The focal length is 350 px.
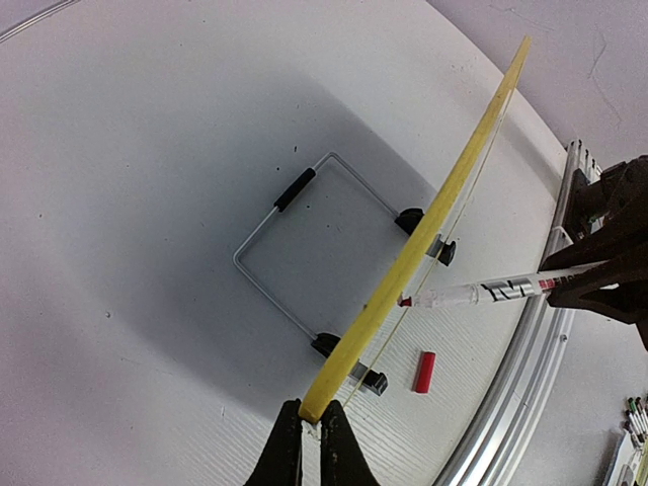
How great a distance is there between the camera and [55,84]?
269 millimetres

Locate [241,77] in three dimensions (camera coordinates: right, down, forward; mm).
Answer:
(-82, -176, 349)

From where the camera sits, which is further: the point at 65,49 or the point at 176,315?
the point at 65,49

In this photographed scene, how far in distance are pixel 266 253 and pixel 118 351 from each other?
0.149m

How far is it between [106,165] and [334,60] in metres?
0.304

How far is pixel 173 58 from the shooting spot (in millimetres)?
328

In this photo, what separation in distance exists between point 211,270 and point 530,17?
2.356 feet

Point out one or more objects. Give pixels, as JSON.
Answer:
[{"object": "wire stand", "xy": [295, 233]}]

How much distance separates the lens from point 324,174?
1.125ft

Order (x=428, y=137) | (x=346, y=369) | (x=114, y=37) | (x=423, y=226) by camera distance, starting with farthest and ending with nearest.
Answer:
(x=428, y=137) > (x=114, y=37) > (x=423, y=226) > (x=346, y=369)

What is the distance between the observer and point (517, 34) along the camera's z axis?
0.530 meters

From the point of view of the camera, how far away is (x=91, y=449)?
19.2cm

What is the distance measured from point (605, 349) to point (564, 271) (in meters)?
0.533

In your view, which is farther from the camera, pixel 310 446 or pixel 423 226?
pixel 310 446

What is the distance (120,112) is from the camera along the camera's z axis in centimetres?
28.8

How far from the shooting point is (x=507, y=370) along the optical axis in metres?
0.342

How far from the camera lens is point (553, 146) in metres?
0.571

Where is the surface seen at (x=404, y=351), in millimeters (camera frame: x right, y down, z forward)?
(85, 110, 310)
